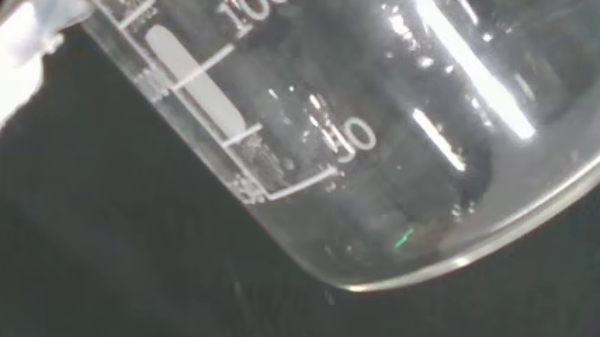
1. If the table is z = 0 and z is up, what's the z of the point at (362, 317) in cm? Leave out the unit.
0.0
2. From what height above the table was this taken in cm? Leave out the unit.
27.8
